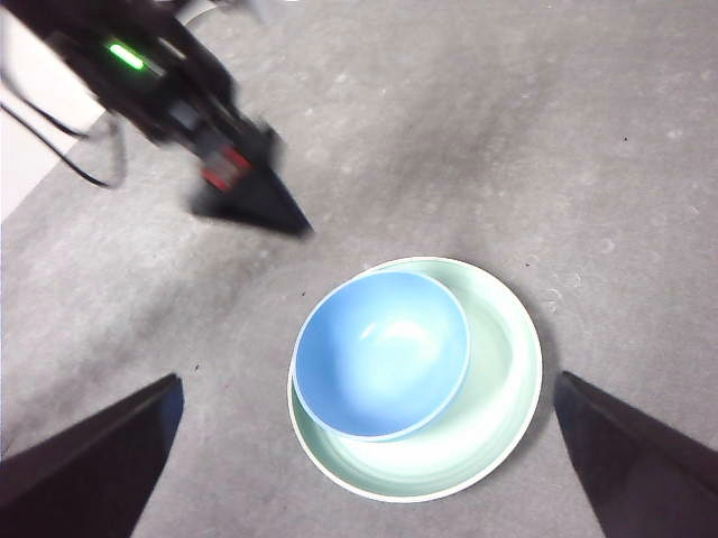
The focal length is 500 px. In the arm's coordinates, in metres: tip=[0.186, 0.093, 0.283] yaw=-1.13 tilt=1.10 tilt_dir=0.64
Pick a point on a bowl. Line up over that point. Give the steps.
Bowl: at (380, 352)
Going straight down, the gripper lands: below the picture
Offset right in the picture: about -0.081 m
Offset up in the picture: about 0.162 m
Picture right, in the arm's axes = (cos(yaw), sin(yaw)) = (cos(-1.13), sin(-1.13)) = (0.427, -0.904)
Picture up, in the arm's axes = (-sin(yaw), cos(yaw)) = (0.904, 0.427)
Move = offset right * picture right + offset up * picture up = -0.081 * (0.427, -0.904) + 0.162 * (0.904, 0.427) = (0.112, 0.142) m
Goal = tip + move = (0.186, 0.093) + (0.112, 0.142) = (0.298, 0.235) m
Length of the move = sqrt(0.112^2 + 0.142^2) = 0.181 m
Lined up to begin with (within 0.02 m)? 0.181 >= 0.02, so no
